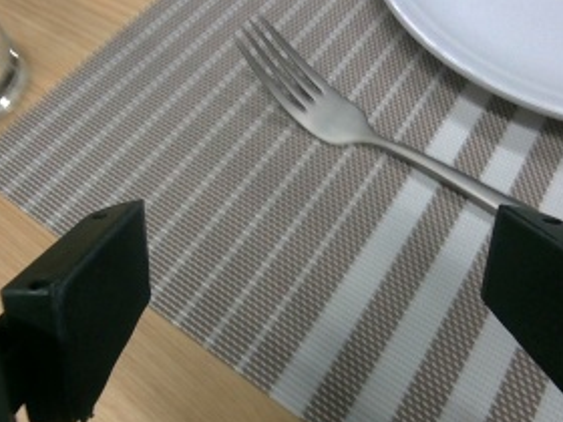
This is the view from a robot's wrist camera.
Point to a white plate, then give the depth in metres. Answer: [551, 37], 0.194 m
For this image, determine the depth of the striped placemat located at [250, 258]. Reply in plain English. Answer: The estimated depth of the striped placemat located at [250, 258] from the camera is 0.154 m.
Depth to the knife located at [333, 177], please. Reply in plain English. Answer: I can't tell, because I don't see any knife.
Depth reading at the point at [175, 238]? Reply in plain English. Answer: The point at [175, 238] sits 0.159 m from the camera.
